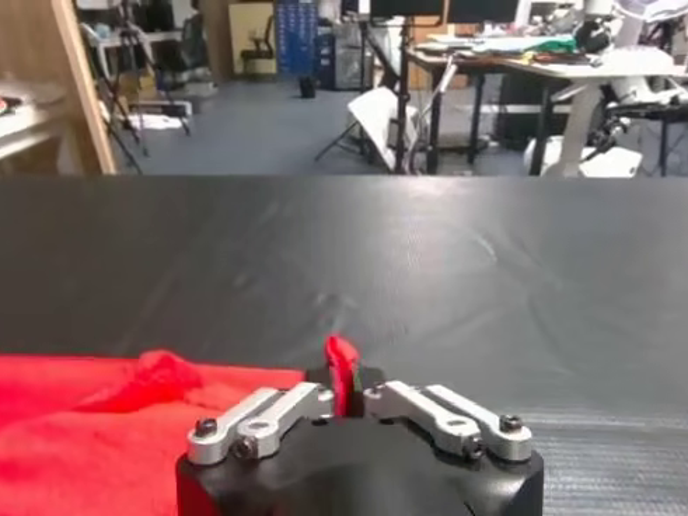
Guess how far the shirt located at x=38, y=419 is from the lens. 18.6 centimetres.
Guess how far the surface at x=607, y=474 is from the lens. 18.9 centimetres.
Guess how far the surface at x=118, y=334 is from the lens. 26.7 centimetres.
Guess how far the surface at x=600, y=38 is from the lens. 215.7 centimetres.
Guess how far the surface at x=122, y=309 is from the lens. 29.0 centimetres.
